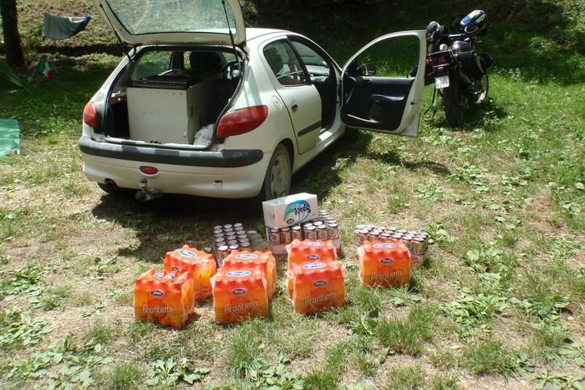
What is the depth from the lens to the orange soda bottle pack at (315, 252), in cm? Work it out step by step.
Opposite edges: (287, 255), (335, 248)
Real size across the view: about 33.9 cm
Size in pixels = sqrt((335 - 287)^2 + (255 - 248)^2) = 49 px
Focal length: about 580 px
Depth = focal length * real size / size in pixels = 580 * 33.9 / 49 = 401.3 cm
